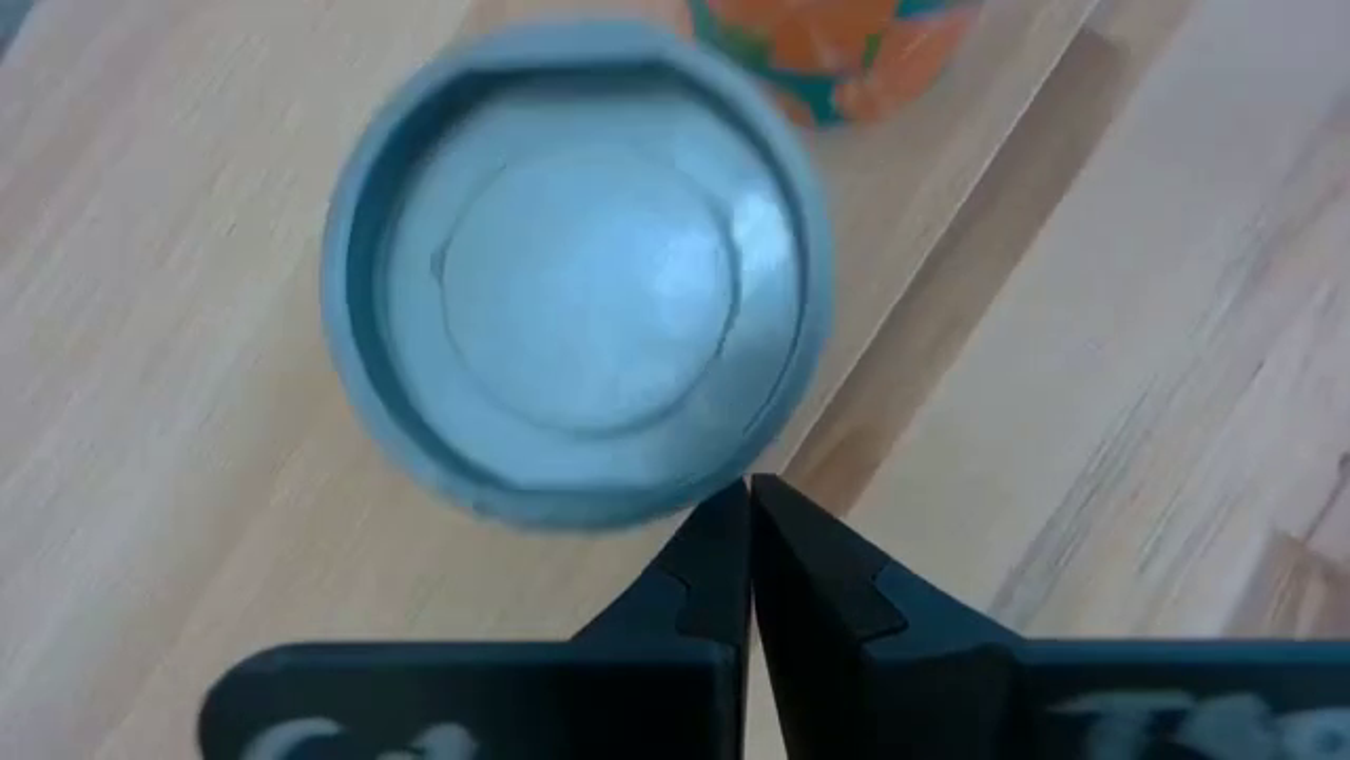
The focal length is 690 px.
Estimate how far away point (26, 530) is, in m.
0.153
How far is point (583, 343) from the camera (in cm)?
8.7
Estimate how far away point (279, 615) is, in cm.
14.8
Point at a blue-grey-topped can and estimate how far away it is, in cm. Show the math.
Position in the image: (579, 233)
Opposite edges: (323, 274), (830, 274)
Size in pixels = 830 - 323 = 507 px
True size: about 6.5 cm
Distance = focal length * true size / size in pixels = 690 * 6.5 / 507 = 8.8 cm
